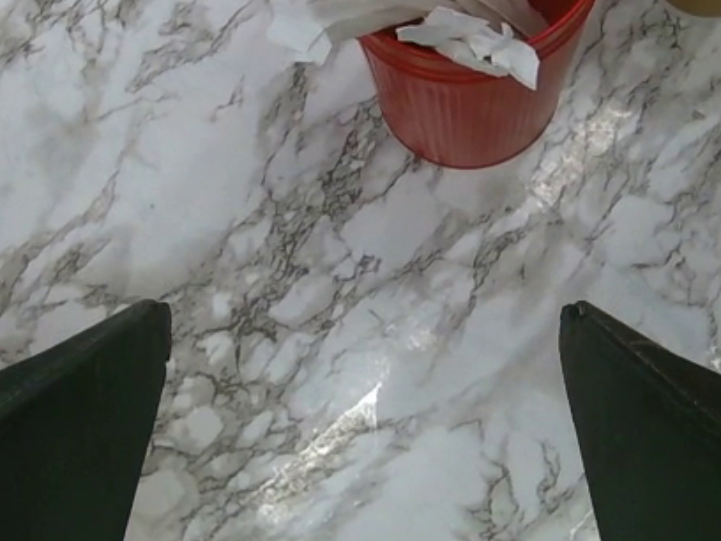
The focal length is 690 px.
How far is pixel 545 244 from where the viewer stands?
0.380m

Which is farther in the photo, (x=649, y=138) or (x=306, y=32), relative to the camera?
(x=649, y=138)

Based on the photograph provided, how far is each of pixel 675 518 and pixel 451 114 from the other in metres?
0.233

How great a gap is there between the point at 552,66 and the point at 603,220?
12.8 centimetres

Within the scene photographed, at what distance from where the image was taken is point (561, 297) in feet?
1.233

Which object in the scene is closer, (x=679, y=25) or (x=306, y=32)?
(x=306, y=32)

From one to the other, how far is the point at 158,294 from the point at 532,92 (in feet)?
0.800

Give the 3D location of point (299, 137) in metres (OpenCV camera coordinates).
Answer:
(-0.036, -0.079, 0.409)

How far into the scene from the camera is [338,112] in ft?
1.334

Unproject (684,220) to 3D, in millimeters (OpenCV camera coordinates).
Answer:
(178, -28, 370)

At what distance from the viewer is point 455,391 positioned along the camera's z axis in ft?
1.246

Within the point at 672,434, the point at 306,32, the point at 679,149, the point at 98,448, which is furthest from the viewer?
the point at 679,149

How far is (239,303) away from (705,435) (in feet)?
1.119

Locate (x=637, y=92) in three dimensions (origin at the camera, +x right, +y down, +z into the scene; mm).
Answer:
(157, -101, 381)

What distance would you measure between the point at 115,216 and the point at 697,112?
0.344 meters

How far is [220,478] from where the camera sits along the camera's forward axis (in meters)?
0.395

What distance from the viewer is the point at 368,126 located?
403mm

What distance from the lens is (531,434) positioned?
1.218 ft

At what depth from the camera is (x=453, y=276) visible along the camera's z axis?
38.6 centimetres

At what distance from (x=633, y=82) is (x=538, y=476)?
22.5 centimetres

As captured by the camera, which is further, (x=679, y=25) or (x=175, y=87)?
(x=175, y=87)

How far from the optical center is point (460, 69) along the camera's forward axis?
0.827 feet

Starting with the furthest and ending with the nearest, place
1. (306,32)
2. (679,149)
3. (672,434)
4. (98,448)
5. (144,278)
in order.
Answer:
(144,278)
(679,149)
(306,32)
(98,448)
(672,434)
